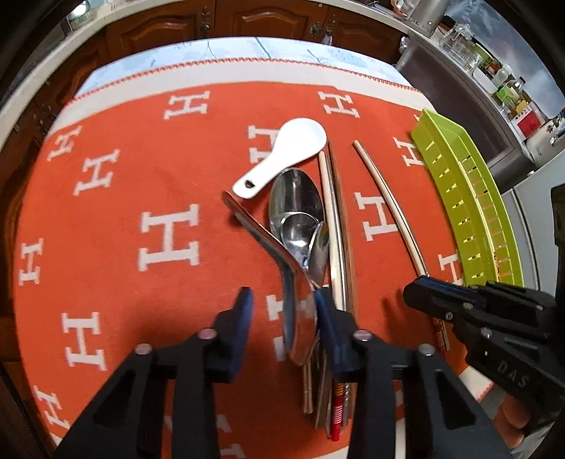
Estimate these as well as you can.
1. depth of the orange blanket at column 123, row 211
Not visible? Then just say "not visible".
5 in.
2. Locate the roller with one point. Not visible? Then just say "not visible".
not visible
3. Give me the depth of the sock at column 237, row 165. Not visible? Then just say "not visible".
not visible
4. At which pixel can you see a metal spoon, and how far away, in inches? Not visible? Then just say "not visible".
column 300, row 317, 4 in
5. Please tell me the depth of the white ceramic spoon as seen from the camera. Not visible? Then just say "not visible".
7 in.
